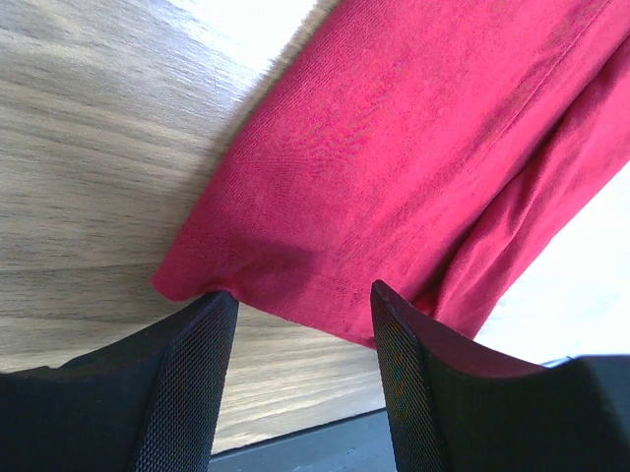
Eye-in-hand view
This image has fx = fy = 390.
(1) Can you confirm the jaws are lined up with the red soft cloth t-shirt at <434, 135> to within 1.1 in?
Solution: No.
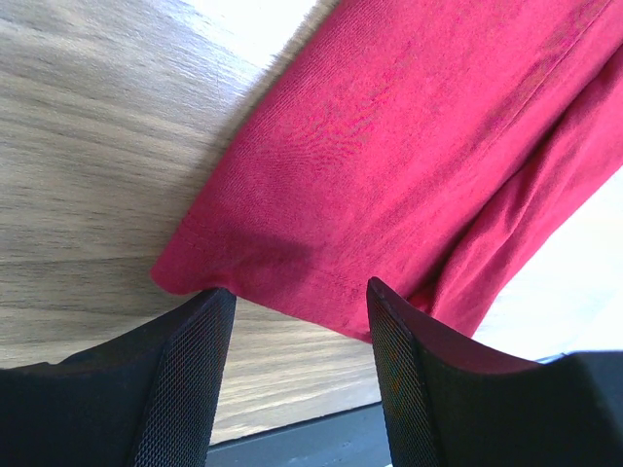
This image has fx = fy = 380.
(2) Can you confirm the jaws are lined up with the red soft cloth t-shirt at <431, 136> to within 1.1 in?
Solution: No.
